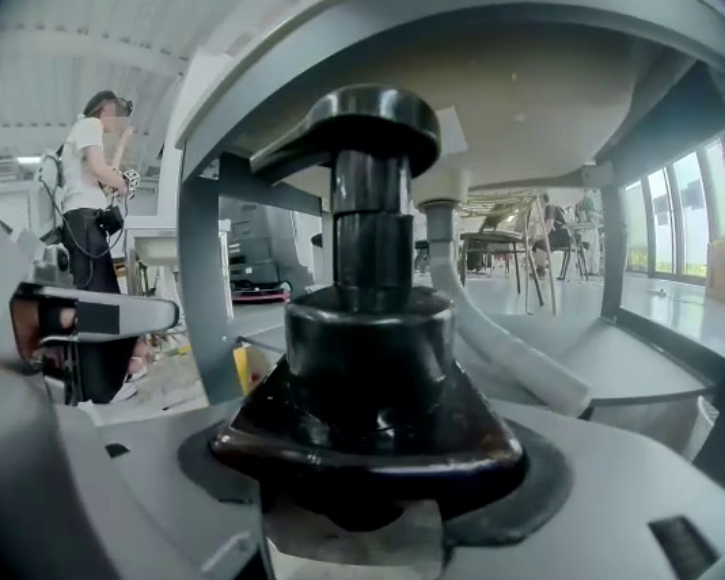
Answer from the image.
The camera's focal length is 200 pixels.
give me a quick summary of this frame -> A wide-angle view from a gripper holding a glossy black pump bottle up close, with the underside of a sink and its drain pipe behind it, a person wearing headgear and a backpack on the left, and chairs and bright windows on the right.
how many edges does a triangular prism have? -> A triangular prism has nine edges.
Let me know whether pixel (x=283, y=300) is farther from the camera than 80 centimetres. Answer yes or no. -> yes
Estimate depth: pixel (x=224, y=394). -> The camera is 28.9 centimetres from pixel (x=224, y=394).
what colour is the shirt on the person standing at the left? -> White
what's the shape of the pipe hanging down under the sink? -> It's a long tube that drops down and then curves off to the right.
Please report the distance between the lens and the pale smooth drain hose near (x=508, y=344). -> Depth: 16.3 centimetres.
